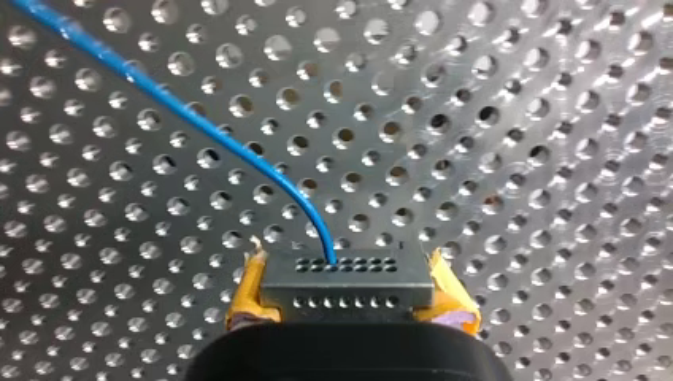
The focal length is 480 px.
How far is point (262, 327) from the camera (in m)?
0.089
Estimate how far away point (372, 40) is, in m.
0.188
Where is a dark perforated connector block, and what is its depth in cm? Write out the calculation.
Position in the image: (367, 289)
Edge pixels: (262, 285), (432, 285)
Size in the image = 432 - 262 = 170 px
Actual size ≈ 4.3 cm
Distance = focal length × actual size / size in the image = 480 × 4.3 / 170 = 12.1 cm
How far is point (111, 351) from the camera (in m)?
0.253
